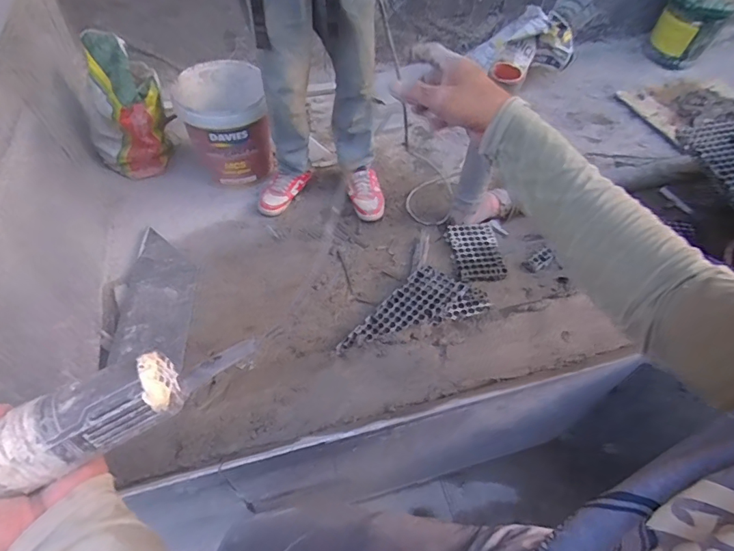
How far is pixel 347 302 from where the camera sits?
1.36 meters

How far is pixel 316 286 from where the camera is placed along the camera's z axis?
139.2 centimetres

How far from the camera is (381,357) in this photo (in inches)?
23.33

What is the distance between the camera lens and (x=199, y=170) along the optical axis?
1.80 metres

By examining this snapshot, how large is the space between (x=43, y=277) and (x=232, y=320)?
1.507 feet

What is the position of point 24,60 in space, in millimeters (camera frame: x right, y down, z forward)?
(-948, -594, 1255)

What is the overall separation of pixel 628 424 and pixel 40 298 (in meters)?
1.20

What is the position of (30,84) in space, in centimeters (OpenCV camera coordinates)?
(-94.0, -53.4, 126.8)

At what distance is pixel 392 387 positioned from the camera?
1.875 feet

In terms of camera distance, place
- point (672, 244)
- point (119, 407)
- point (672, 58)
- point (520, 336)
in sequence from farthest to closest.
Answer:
point (672, 58) → point (520, 336) → point (672, 244) → point (119, 407)

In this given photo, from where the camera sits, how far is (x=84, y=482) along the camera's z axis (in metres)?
0.33

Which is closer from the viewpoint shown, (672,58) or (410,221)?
(410,221)

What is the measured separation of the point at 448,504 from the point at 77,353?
0.93 metres

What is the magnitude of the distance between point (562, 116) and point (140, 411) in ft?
7.56

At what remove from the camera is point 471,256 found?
4.789 feet

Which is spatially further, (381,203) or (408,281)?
(381,203)

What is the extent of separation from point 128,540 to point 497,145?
46.6 cm

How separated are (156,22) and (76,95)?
1.472 feet

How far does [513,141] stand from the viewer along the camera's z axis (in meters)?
0.46

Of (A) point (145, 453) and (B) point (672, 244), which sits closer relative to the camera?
(B) point (672, 244)

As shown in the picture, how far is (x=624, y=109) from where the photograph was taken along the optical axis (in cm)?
211.4

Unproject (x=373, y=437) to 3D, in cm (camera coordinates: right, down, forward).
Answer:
(0.8, 19.6, 54.8)

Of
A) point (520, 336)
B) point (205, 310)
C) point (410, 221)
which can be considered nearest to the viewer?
point (520, 336)
